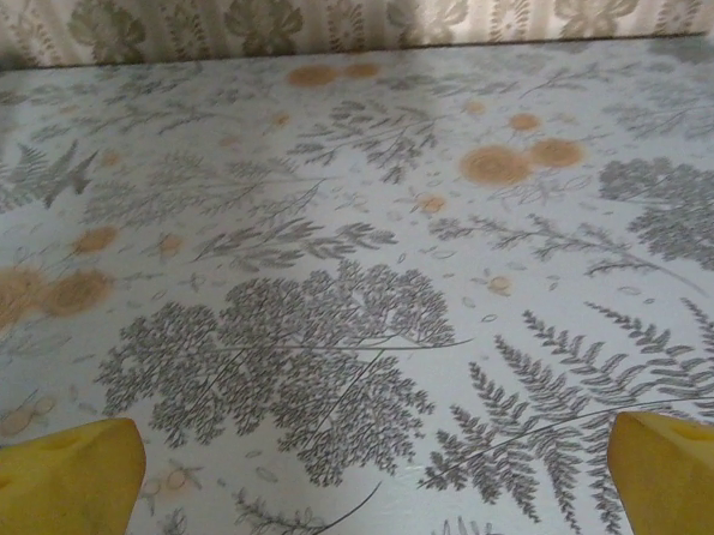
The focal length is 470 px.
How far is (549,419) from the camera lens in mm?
177

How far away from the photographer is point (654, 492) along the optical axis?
79 mm

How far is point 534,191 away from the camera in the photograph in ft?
0.870

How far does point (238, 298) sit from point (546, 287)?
148mm

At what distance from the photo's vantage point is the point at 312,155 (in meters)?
0.305

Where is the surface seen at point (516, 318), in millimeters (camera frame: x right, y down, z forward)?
(72, 23, 209)

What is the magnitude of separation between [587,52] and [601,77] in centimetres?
4.4

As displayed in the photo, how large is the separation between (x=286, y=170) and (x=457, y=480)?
20.5cm

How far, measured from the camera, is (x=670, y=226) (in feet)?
0.782

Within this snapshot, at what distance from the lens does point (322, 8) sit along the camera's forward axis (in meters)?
0.396

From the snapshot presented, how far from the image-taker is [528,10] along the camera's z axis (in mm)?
389

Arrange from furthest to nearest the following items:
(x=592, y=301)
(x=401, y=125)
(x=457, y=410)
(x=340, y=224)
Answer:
(x=401, y=125) → (x=340, y=224) → (x=592, y=301) → (x=457, y=410)

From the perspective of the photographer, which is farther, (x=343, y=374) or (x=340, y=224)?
(x=340, y=224)

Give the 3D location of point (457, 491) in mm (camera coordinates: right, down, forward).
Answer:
(35, 78, 163)

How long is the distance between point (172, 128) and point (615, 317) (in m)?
0.310

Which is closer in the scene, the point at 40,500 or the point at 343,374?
the point at 40,500

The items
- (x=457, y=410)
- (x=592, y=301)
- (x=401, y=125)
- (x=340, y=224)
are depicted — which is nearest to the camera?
(x=457, y=410)

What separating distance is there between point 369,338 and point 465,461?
0.064 m

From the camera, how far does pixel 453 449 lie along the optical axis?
17.3 centimetres

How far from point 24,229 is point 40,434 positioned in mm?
142

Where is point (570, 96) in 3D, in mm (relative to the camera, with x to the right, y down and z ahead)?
(155, -124, 331)

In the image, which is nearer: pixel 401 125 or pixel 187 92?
pixel 401 125

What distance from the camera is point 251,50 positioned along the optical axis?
1.390 feet
